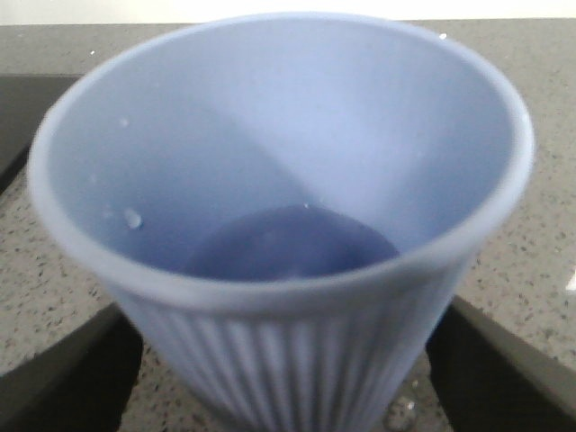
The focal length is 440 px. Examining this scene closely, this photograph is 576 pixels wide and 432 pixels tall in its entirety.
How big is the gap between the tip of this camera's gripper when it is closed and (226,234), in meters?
0.033

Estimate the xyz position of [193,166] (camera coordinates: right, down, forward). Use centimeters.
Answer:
(-2.4, -1.0, 11.0)

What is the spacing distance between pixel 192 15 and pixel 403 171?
33.1cm

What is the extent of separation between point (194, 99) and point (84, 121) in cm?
2.9

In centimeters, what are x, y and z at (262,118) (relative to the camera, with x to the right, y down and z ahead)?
(-0.8, -2.3, 11.5)

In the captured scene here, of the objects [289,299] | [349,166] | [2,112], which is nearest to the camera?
[289,299]

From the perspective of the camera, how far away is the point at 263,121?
11.5cm

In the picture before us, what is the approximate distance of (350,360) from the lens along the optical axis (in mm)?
68

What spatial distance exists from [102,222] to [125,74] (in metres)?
0.032

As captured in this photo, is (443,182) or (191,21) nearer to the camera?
(443,182)

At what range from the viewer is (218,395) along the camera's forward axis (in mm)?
80

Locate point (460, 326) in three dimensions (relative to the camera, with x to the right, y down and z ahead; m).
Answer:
(0.038, 0.027, 0.099)

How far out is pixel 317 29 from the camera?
0.104m

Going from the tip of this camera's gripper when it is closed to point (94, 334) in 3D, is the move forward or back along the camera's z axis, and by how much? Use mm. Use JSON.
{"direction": "back", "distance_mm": 26}

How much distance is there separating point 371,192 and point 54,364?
86 millimetres

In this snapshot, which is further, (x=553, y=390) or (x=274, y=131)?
(x=274, y=131)

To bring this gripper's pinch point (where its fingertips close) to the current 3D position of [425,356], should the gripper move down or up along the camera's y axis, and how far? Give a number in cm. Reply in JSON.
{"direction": "down", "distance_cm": 2.1}

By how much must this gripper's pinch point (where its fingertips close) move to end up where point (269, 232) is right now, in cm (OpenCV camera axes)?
(-0.7, -2.4, 1.7)

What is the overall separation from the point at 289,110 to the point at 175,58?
0.031m

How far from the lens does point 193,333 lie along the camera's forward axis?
6.0 centimetres

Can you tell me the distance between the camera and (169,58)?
0.318 feet

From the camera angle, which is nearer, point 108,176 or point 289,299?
point 289,299

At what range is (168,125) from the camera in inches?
3.97

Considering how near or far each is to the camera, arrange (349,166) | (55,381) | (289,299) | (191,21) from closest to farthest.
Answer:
(289,299), (55,381), (349,166), (191,21)

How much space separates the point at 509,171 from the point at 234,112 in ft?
0.217

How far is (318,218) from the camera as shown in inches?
5.37

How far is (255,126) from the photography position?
0.115 metres
